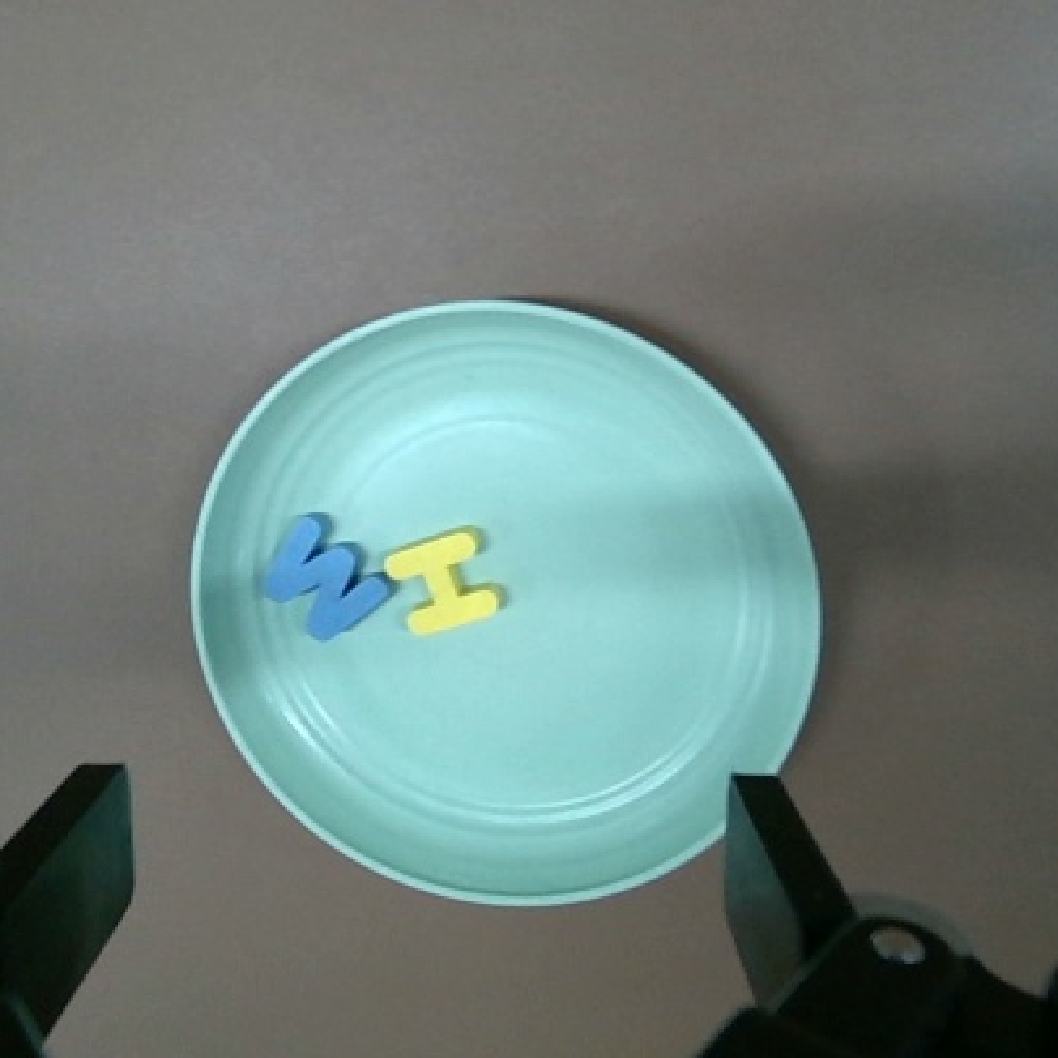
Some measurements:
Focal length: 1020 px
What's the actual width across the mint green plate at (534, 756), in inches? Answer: Close to 7.8in.
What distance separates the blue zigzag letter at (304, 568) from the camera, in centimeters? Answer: Roughly 34.0cm.
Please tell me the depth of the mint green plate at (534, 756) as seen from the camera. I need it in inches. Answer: Depth: 13.6in.
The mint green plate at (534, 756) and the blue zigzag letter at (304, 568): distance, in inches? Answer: The distance is about 4.0in.
